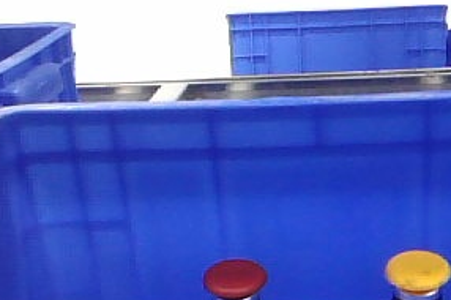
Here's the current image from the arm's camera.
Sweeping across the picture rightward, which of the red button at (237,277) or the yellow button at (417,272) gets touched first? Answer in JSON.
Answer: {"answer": "the red button"}
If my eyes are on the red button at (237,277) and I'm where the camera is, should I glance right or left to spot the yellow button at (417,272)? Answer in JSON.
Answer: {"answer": "right"}
